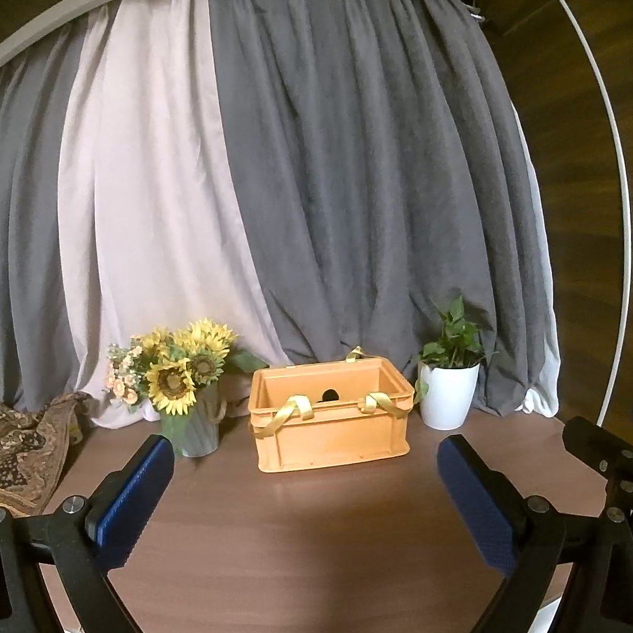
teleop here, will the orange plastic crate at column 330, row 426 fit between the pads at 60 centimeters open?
yes

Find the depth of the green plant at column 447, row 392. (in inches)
23.9 inches

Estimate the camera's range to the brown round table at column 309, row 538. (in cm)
41.6 centimeters

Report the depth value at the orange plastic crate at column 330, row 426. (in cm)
54.9 centimeters

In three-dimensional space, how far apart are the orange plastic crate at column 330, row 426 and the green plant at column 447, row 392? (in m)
0.258 meters

